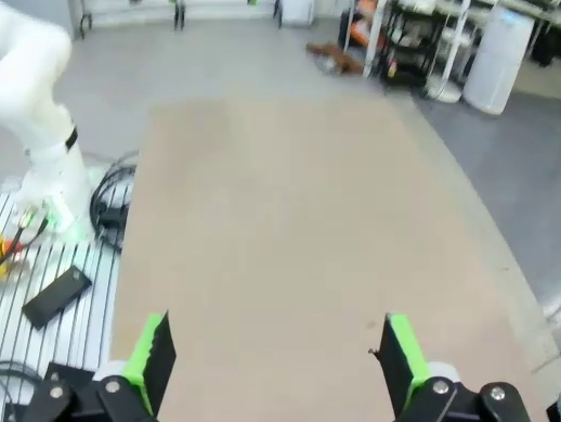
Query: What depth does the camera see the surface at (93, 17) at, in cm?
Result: 339 centimeters
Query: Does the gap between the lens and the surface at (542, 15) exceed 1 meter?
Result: Yep
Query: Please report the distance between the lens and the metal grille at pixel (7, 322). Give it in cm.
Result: 59 centimeters
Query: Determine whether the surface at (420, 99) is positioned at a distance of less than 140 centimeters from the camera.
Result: Nope
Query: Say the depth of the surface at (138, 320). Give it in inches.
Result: 19 inches
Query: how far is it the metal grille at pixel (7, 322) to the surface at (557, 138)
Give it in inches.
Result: 151 inches
